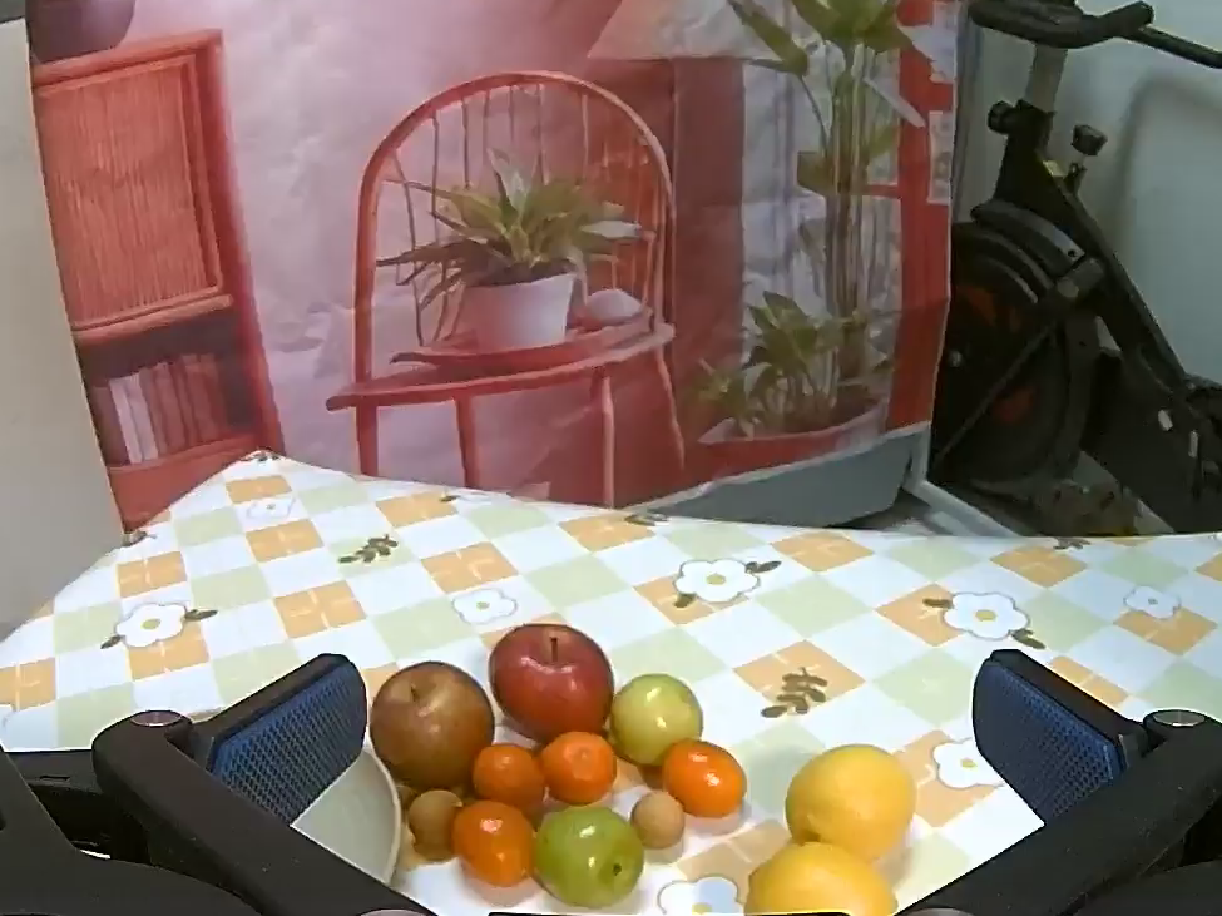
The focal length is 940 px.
Give your best guess for how wide the red apple at (548, 674) is.
about 6.5 cm
distance from camera to the red apple at (548, 674)?
about 48.2 cm
Depth to the russet apple at (430, 714), please.
about 45.0 cm
